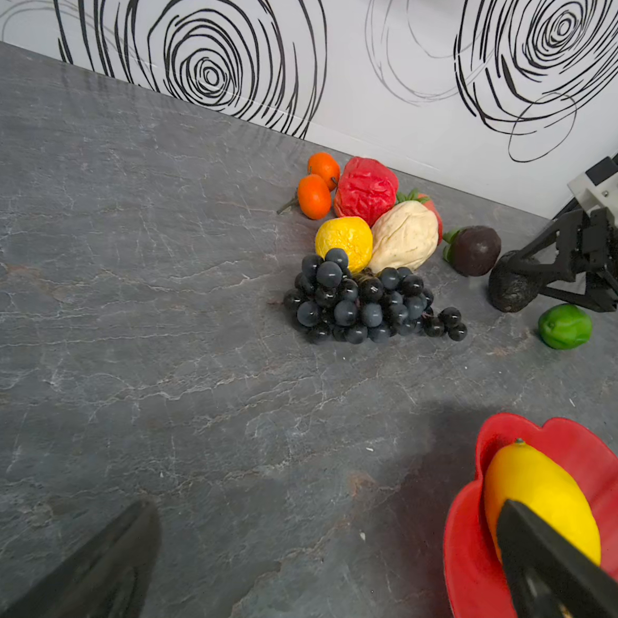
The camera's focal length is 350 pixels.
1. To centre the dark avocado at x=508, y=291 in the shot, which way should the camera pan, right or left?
right
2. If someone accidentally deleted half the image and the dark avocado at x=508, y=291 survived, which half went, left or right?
left
